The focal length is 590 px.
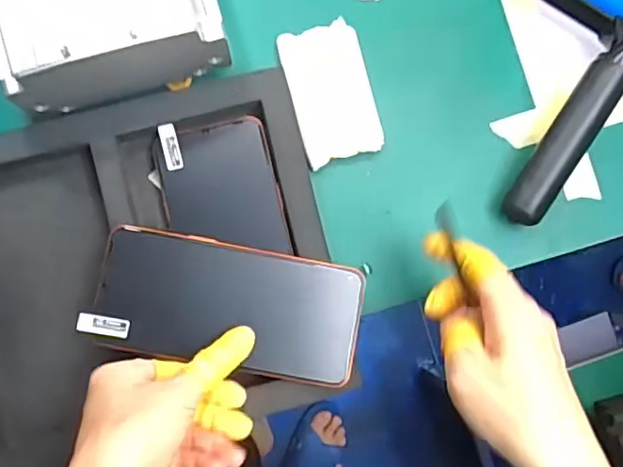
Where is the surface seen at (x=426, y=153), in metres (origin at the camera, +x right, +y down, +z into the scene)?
(0.080, -0.056, 0.412)

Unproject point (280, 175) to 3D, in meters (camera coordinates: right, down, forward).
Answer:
(-0.020, -0.038, 0.388)

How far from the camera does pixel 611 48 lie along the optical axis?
0.394 meters

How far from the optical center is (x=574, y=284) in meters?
1.068

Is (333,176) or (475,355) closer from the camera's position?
(475,355)

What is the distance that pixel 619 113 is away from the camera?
0.434 meters

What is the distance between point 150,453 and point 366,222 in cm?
20.8

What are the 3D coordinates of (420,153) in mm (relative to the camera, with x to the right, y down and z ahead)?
(76, -56, 412)

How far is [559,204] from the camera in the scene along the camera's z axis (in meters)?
0.424

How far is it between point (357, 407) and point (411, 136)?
2.421 ft

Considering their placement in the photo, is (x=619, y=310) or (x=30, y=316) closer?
(x=30, y=316)

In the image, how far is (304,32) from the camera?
41.3 centimetres

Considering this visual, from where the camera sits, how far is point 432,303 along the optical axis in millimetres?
359

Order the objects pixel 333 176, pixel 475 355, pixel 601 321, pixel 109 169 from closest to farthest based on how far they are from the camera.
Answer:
1. pixel 475 355
2. pixel 109 169
3. pixel 333 176
4. pixel 601 321

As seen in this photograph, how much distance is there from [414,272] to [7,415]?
0.938ft

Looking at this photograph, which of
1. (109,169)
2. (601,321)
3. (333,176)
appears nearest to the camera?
(109,169)

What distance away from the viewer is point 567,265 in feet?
3.499

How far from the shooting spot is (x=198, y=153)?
1.286 ft

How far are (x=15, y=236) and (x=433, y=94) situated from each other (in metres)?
0.301

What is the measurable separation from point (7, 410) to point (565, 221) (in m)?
0.401

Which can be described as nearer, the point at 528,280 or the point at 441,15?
the point at 441,15

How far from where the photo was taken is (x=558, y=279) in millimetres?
1063

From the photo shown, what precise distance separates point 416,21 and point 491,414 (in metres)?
0.267
